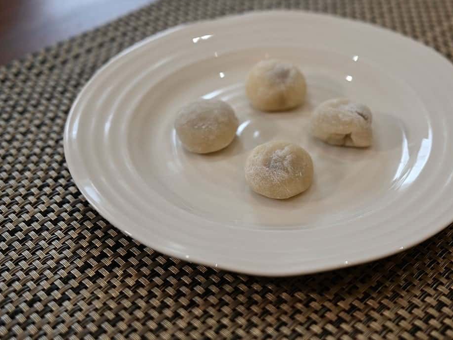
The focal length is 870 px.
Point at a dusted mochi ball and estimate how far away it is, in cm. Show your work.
Position in the image: (278, 169)
Edge pixels: (244, 168), (313, 170)
Size in pixels = √((313 − 244)² + (170 − 168)²) = 69 px
Physical size ≈ 3.5 cm
Depth = focal length × physical size / size in pixels = 870 × 3.5 / 69 = 44.1 cm
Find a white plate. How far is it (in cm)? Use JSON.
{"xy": [343, 183], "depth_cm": 45.3}
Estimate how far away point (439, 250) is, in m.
0.42
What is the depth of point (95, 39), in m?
0.58
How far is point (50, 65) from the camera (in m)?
0.55
